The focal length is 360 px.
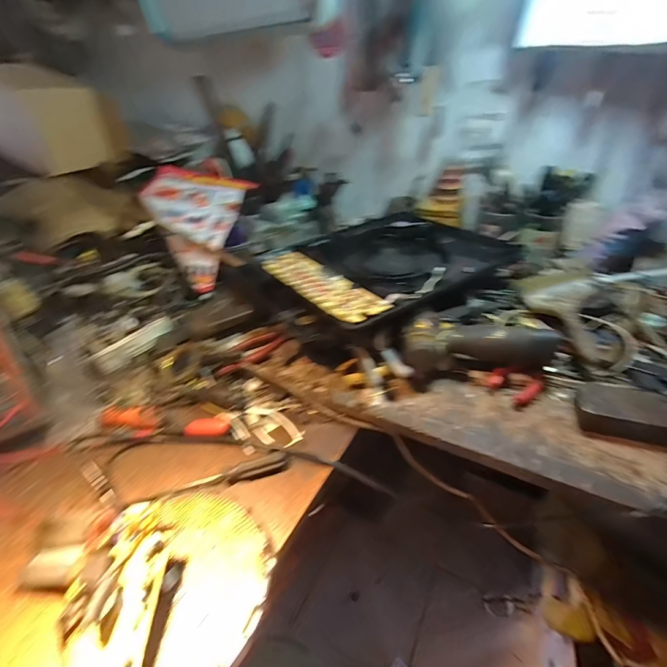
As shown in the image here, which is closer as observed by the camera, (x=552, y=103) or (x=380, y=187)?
(x=552, y=103)

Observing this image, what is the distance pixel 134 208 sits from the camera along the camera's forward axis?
2.467 feet

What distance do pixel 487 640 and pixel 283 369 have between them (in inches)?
38.69

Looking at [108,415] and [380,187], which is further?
[380,187]

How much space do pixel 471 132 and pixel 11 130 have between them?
3.339ft

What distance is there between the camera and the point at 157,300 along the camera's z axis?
2.223 feet

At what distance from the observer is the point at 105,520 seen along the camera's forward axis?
374 mm

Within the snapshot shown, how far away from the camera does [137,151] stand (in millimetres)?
843

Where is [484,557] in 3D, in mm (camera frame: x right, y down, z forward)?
(424, 632, 1007)

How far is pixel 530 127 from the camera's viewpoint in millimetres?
791

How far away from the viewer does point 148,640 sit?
29.7 centimetres

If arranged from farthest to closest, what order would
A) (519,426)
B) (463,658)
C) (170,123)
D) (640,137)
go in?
(170,123), (463,658), (640,137), (519,426)

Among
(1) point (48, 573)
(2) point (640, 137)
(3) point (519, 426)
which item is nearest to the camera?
(1) point (48, 573)

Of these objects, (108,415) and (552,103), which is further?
(552,103)

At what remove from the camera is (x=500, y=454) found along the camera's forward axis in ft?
1.339

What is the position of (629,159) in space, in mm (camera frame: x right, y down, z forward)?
(624, -366, 752)

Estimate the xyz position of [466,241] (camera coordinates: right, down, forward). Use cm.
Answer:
(26.9, -18.5, 72.1)

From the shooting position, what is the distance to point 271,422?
0.495 m

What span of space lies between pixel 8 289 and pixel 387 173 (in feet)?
2.717

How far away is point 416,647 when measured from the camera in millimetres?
952

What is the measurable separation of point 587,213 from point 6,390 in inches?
42.39

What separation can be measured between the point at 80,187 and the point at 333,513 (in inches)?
41.23

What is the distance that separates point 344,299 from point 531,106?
61.5 centimetres
